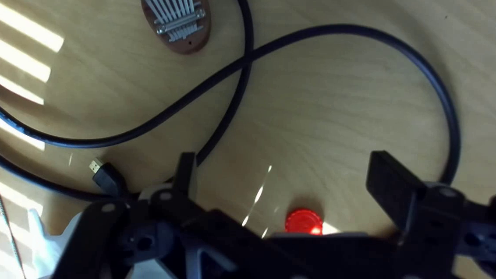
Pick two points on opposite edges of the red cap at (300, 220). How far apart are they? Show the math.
Actual span ≈ 2.9 cm
Endpoints: (286, 219), (322, 223)
Apparent span = √((322 − 286)² + (223 − 219)²) = 36 px
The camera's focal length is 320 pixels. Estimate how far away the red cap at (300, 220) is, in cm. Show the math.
Distance from the camera = focal length × actual span / apparent span = 320 × 2.9 / 36 = 25.8 cm
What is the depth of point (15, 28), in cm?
27.6
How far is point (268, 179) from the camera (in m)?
0.27
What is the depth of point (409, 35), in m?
0.26
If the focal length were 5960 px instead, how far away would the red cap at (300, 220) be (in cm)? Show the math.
Distance from the camera = focal length × actual span / apparent span = 5960 × 2.9 / 36 = 480.1 cm
